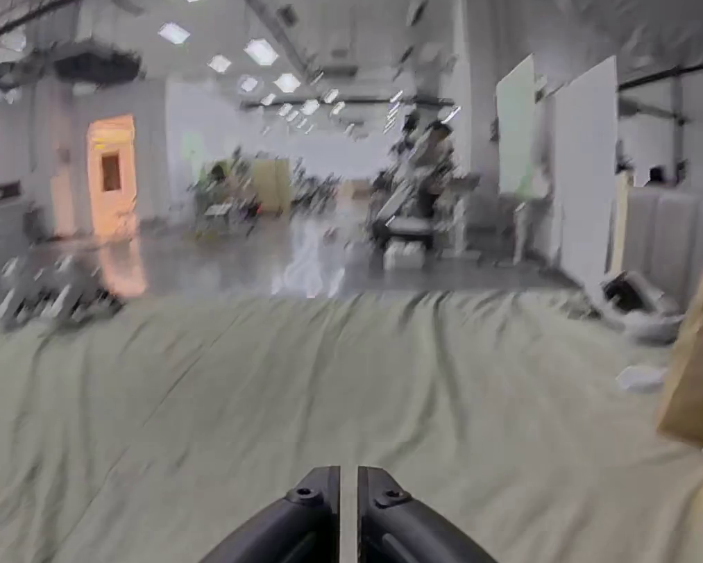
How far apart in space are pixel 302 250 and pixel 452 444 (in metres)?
4.346

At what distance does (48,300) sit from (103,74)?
6.964m

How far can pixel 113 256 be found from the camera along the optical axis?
15.851 feet

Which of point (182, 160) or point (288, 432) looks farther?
point (182, 160)

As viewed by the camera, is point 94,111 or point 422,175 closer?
point 422,175

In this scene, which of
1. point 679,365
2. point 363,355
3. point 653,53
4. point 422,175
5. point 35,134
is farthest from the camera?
point 35,134

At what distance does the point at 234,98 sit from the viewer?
7.112m

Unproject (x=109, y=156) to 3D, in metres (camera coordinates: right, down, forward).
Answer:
(-4.576, -2.457, 6.422)

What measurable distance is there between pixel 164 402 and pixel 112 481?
0.173 m

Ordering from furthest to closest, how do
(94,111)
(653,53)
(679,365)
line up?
1. (94,111)
2. (653,53)
3. (679,365)

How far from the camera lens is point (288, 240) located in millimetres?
5245

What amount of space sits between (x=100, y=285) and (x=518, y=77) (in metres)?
4.221

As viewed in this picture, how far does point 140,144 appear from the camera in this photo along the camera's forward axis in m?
6.366

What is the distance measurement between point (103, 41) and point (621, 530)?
818.4 centimetres

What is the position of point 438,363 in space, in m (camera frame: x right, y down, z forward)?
(0.149, 0.137, 0.648)

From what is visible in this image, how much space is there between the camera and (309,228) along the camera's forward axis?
5926 mm

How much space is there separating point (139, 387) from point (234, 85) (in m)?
7.900

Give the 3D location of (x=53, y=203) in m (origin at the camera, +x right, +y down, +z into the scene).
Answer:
(-5.518, -1.563, 5.930)

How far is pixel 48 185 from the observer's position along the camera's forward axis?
5.811 meters

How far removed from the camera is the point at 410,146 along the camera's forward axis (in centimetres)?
406.8

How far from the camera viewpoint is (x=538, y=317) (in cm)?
86.2

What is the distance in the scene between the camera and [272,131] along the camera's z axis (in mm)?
7112

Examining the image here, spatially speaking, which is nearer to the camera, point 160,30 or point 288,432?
point 288,432
